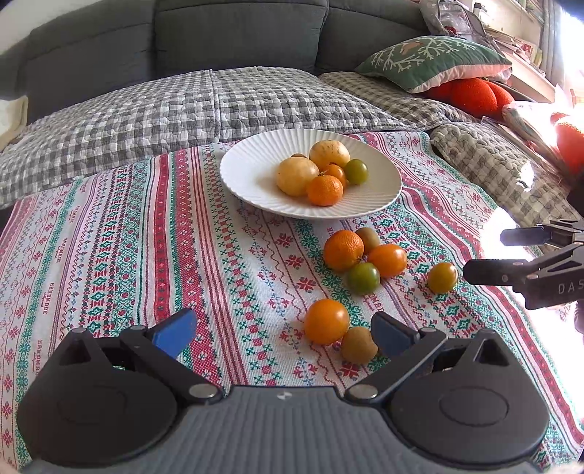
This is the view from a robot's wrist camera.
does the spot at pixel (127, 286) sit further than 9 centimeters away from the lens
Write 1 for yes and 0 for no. 1
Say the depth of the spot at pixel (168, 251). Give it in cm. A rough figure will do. 25 centimeters.
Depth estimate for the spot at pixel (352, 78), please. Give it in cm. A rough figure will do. 72 centimeters.
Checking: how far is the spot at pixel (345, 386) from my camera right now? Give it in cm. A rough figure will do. 17 centimeters.
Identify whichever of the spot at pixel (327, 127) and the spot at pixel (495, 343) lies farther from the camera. The spot at pixel (327, 127).
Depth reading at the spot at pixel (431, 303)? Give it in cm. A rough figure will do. 22 centimeters.
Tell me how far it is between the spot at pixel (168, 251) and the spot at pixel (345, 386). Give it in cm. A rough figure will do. 20 centimeters.
